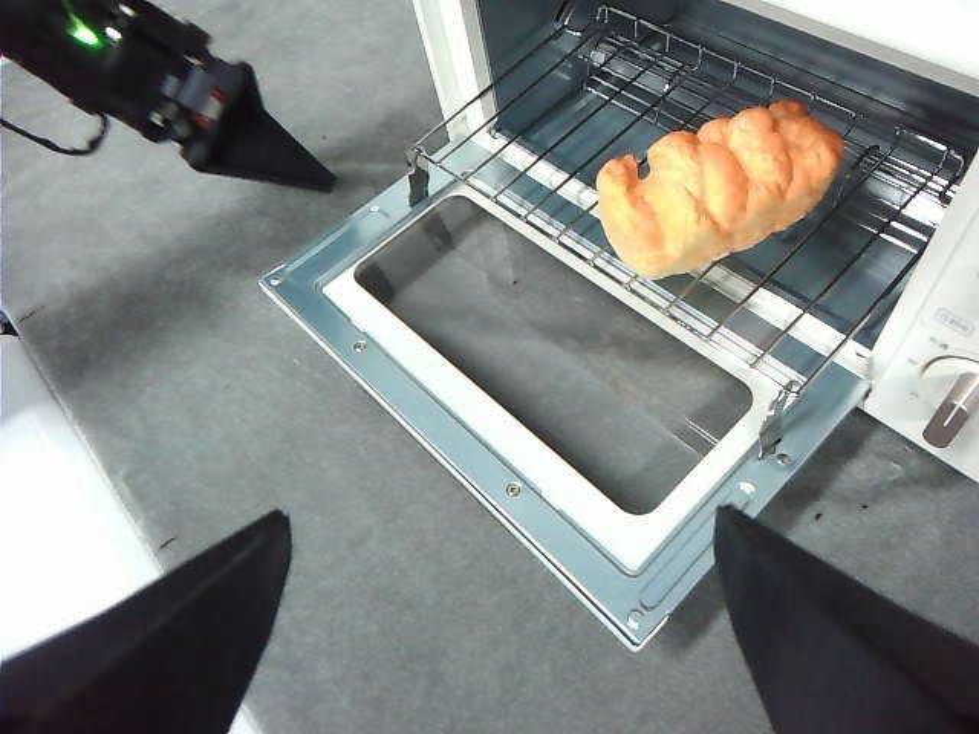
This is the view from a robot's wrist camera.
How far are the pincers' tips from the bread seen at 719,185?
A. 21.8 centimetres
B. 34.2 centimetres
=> A
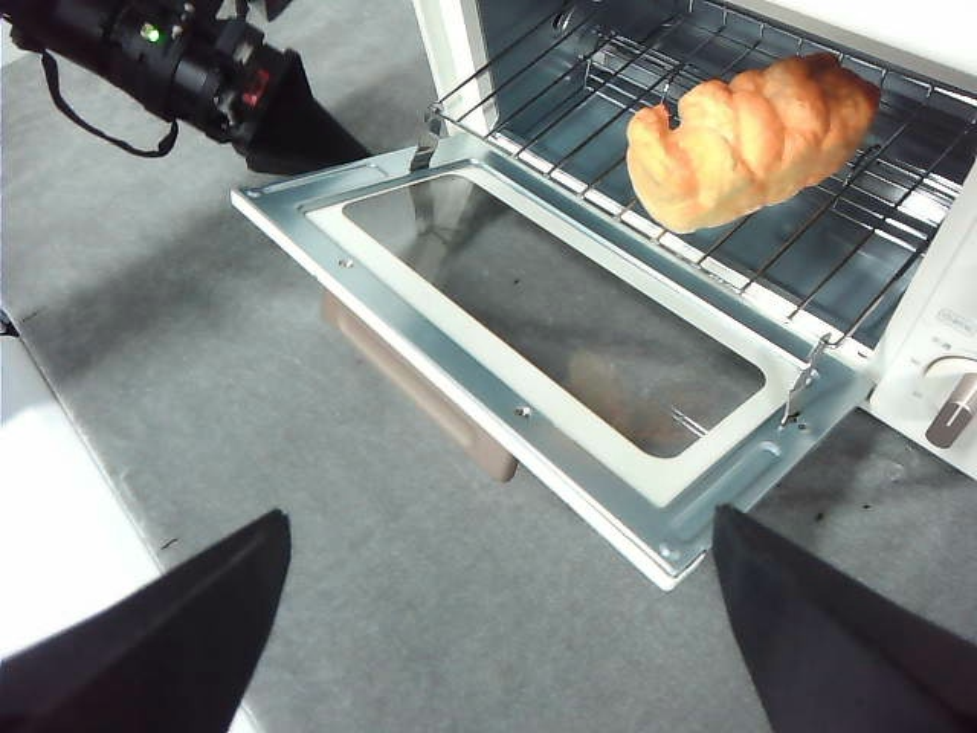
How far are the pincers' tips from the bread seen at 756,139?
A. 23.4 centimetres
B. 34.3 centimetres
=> A
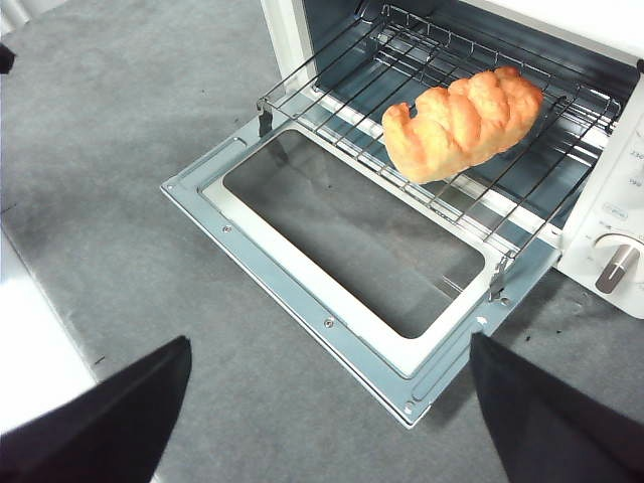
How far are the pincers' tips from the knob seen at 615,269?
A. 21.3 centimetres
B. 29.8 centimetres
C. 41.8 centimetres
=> A
